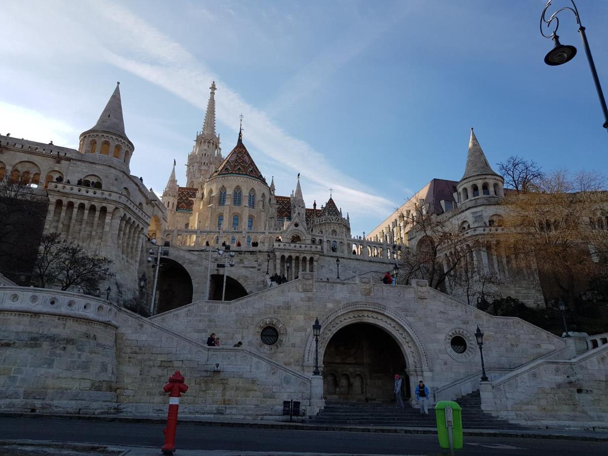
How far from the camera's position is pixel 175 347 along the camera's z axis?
16031 millimetres

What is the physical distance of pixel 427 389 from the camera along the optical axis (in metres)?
17.8

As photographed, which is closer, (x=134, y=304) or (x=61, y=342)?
(x=61, y=342)

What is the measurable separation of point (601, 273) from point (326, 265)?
2009 centimetres

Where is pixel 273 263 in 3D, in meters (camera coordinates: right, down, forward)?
(-2.60, 3.03, 36.03)

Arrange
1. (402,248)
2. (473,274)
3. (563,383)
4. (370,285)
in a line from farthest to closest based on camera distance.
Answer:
(402,248), (473,274), (370,285), (563,383)

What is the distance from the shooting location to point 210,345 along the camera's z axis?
16.6 m

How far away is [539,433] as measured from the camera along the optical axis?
12961 mm

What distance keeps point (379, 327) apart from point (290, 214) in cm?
4309

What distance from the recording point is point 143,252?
33.0m

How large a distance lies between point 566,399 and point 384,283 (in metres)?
9.82

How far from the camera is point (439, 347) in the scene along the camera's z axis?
806 inches

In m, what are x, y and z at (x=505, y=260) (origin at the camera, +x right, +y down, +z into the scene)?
(16.38, 2.61, 34.41)

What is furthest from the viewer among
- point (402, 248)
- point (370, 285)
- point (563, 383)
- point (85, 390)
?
point (402, 248)

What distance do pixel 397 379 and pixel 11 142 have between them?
32798 millimetres

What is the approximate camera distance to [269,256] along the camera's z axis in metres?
35.5

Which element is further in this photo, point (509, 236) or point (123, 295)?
point (509, 236)

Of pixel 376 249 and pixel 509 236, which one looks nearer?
pixel 509 236

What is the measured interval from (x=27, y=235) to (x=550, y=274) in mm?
36695

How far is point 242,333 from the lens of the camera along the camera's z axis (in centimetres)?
1925

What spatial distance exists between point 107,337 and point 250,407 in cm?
584

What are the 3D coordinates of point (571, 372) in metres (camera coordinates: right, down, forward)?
(11.06, 5.95, 17.52)

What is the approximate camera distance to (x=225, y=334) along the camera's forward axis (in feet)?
62.5
